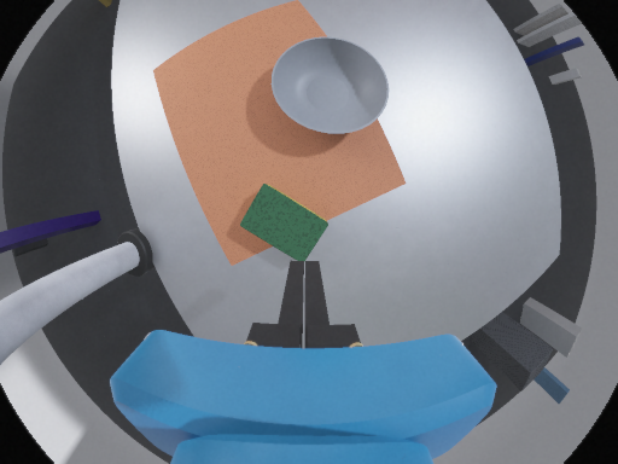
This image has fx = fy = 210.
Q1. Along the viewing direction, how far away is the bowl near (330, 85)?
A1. 28.1 cm.

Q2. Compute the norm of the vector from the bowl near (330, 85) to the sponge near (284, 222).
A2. 22.9 cm.

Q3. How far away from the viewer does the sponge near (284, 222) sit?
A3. 28.5 cm.

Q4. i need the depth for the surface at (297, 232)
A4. 28.8 cm.

